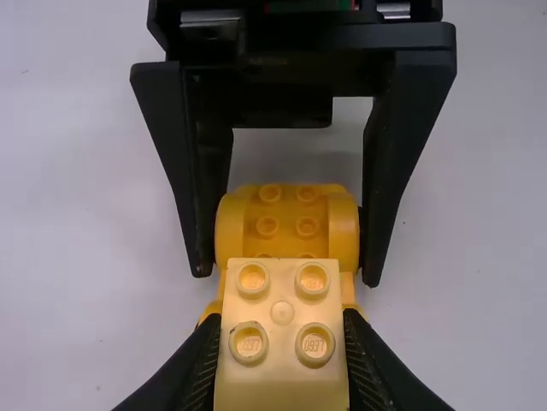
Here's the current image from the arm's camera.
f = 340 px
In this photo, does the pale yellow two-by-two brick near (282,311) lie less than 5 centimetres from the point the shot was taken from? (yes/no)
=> No
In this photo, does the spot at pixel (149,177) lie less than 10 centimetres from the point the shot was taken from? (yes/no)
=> No
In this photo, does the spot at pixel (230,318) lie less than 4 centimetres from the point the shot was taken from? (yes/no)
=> No
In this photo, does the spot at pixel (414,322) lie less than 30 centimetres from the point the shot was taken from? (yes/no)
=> Yes
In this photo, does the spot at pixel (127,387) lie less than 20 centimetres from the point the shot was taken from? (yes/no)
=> Yes
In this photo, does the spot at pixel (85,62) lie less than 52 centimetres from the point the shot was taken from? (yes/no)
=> Yes
